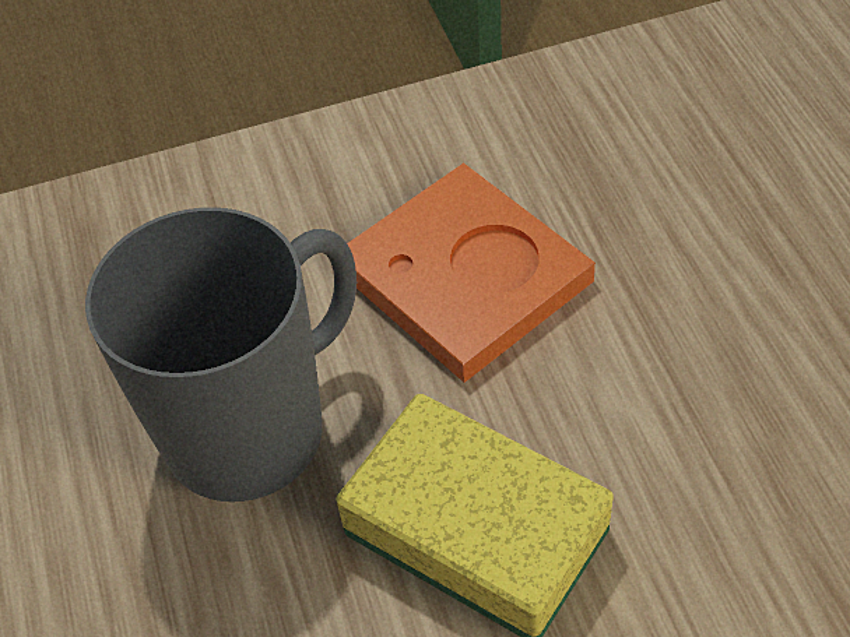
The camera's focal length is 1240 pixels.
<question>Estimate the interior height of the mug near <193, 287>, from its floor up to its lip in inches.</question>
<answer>4 inches</answer>
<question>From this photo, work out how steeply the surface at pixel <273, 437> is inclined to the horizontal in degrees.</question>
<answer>86°</answer>
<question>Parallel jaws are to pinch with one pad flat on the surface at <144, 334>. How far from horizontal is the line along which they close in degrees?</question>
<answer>3°</answer>
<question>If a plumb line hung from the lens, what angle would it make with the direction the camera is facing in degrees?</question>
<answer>37°</answer>
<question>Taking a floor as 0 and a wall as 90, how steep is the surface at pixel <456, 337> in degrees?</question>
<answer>0°</answer>
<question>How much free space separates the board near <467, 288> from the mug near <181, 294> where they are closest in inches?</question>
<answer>1 inch</answer>
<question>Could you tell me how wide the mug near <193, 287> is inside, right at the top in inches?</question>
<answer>3 inches</answer>
